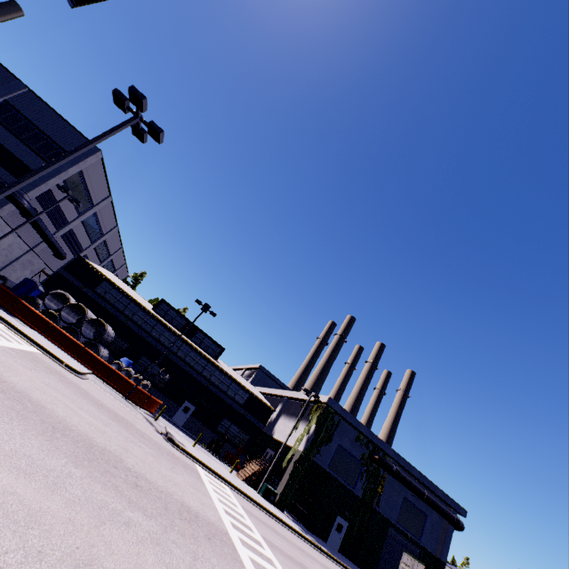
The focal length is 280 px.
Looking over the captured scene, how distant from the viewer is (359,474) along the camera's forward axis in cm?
2977

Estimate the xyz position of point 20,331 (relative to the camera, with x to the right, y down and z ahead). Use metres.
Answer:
(-16.66, 2.94, 17.92)

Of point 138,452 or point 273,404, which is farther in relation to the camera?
point 273,404

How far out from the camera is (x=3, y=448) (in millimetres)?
5898

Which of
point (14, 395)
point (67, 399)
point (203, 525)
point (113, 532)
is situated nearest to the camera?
point (113, 532)

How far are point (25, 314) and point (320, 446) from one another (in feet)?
93.1

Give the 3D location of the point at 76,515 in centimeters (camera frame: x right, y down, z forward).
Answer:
(-407, 452, 557)

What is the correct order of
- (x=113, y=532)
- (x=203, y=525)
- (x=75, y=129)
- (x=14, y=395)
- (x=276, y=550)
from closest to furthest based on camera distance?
(x=113, y=532) < (x=14, y=395) < (x=203, y=525) < (x=276, y=550) < (x=75, y=129)

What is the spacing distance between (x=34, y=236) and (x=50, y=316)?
902cm

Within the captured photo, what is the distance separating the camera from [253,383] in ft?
187

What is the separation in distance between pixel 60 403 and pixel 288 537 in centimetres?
1640

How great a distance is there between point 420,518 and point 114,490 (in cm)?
3686

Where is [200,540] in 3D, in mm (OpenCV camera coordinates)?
(-2517, 7658, 8523)

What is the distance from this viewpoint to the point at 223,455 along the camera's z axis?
1302 inches

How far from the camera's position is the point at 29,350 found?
52.4 ft

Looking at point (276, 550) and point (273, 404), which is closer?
point (276, 550)

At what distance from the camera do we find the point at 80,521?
18.0ft

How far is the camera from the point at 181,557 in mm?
6840

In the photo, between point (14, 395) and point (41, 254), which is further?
point (41, 254)

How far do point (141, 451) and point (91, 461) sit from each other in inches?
214

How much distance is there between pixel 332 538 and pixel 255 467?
969 cm

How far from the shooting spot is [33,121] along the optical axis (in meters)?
25.7

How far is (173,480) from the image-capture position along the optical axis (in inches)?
483
